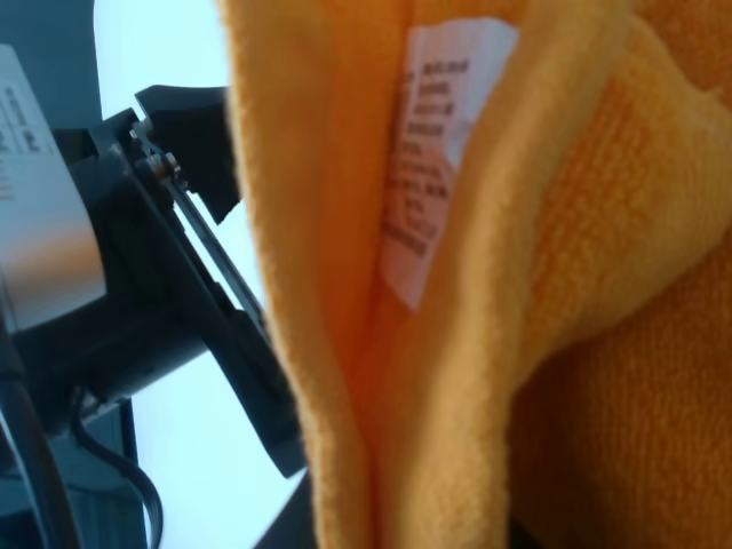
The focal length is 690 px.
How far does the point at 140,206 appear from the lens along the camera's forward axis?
0.19 metres

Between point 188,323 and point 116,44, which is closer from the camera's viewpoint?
point 188,323

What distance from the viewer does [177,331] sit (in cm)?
19.1

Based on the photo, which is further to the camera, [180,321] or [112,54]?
[112,54]

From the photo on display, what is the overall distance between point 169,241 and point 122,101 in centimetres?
37.9

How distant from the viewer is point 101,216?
18.6 cm

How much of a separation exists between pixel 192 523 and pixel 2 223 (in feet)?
1.56

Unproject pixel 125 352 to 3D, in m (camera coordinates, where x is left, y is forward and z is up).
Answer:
(0.065, 0.187, -0.020)

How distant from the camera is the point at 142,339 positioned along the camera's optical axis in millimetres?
188

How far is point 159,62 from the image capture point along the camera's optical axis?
1.453ft

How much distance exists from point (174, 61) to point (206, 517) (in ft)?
1.04

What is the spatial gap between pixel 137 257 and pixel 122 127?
5.3 cm

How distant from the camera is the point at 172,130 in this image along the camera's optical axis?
21.7 cm

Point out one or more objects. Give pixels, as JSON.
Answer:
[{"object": "white label", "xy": [440, 149]}]

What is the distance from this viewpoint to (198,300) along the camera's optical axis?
0.19m

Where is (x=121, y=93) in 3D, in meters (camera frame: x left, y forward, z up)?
(0.184, 0.525, 0.137)

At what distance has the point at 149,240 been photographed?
0.625ft
